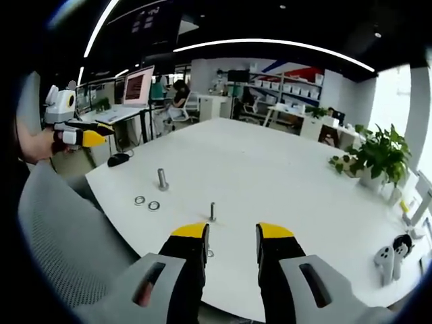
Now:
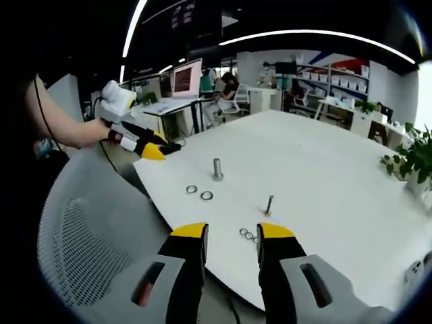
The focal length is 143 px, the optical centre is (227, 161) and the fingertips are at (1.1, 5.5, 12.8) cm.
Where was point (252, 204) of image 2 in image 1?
[197, 212]
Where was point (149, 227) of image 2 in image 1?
[105, 241]
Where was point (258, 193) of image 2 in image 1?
[202, 200]
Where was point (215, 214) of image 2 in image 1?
[163, 223]
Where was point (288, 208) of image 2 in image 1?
[233, 213]
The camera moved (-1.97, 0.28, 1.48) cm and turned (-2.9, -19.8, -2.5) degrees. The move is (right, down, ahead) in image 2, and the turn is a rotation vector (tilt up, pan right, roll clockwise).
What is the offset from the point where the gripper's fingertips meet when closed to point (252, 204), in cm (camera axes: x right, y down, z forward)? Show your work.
Match in image 1: (197, 212)
Lens distortion: small
Corrected for the turn = (197, 212) rotated by (2.9, 19.8, 2.5) degrees = (245, 203)
Parallax in x = 245 - 252 = -7 px, too small to triangulate
Estimated depth: about 33.3 cm
Right of the camera: about 6.2 cm
Down from the camera: about 10.7 cm
Offset = (right, down, depth) - fingertips = (6.2, 10.7, 33.3) - (1.1, 5.5, 12.8) = (5.1, 5.2, 20.5) cm
Between the fingers? no
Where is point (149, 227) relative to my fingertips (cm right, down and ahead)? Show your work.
Match in image 1: (105, 241)
Lens distortion: too large to triangulate
Estimated depth: about 26.5 cm
Right of the camera: about -17.7 cm
Down from the camera: about 15.1 cm
Offset = (right, down, depth) - fingertips = (-17.7, 15.1, 26.5) - (1.1, 5.5, 12.8) = (-18.8, 9.6, 13.7) cm
Between the fingers? no
